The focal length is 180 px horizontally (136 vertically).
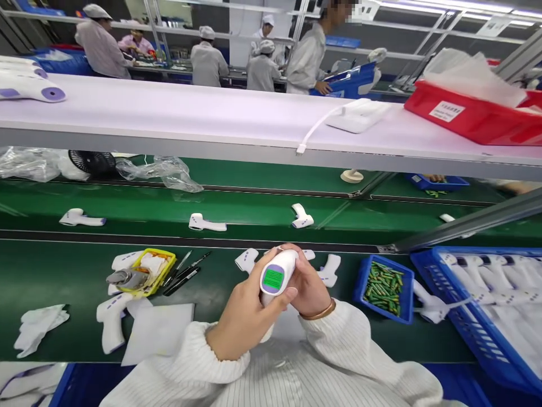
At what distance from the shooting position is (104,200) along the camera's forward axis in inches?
29.79

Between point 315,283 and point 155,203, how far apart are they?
2.700 ft

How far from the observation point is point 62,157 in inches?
26.26

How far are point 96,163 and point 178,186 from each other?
38.2 centimetres

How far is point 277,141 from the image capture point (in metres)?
0.26

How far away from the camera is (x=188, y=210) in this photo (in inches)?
30.51

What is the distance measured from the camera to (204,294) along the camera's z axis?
1.615ft

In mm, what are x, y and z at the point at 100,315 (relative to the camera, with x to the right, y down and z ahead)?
(-432, 377, 400)

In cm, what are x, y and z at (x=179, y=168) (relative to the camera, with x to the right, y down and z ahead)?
(-44.9, -22.6, 81.6)

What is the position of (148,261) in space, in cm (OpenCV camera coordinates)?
(-35.9, 22.5, 47.9)

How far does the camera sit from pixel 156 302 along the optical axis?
466 millimetres

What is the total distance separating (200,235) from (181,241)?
2.69 inches

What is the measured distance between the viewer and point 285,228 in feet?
2.30

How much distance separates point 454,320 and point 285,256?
27.88 inches

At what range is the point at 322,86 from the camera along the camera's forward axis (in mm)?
1575

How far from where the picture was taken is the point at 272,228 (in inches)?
26.98
